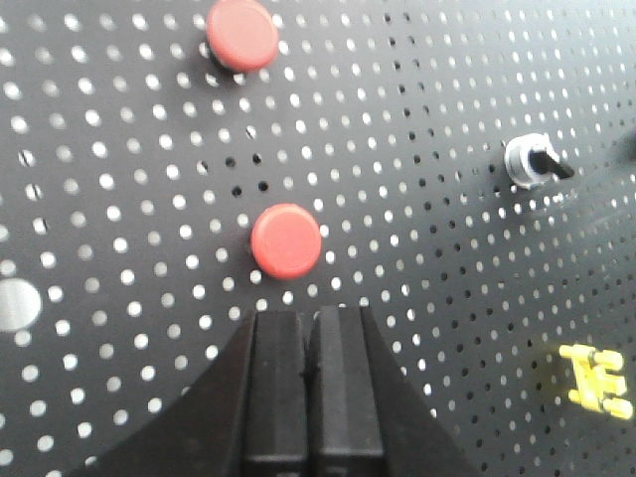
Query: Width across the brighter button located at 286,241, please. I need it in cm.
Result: ~3.8 centimeters.
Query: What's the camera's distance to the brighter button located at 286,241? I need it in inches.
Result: ~9.9 inches.
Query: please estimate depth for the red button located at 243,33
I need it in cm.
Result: ~24.7 centimeters.
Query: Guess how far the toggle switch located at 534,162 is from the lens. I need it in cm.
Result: ~33.4 centimeters.
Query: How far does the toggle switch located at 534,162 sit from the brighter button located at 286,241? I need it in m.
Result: ~0.190 meters.
